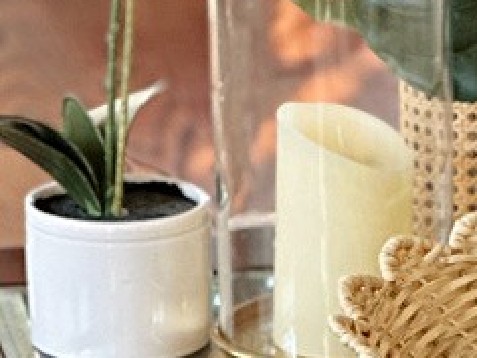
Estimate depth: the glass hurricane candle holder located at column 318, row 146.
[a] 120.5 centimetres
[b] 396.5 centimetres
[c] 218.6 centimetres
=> c
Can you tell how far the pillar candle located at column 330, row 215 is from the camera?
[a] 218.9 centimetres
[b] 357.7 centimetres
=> a
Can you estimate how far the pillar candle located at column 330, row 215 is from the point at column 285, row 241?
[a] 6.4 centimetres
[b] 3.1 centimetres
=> b
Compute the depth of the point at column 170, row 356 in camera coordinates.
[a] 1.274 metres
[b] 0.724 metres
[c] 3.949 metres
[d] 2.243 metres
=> d
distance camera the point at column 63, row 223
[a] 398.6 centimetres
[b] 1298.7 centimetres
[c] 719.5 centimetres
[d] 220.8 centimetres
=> d
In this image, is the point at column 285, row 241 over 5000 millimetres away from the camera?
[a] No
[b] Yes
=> a
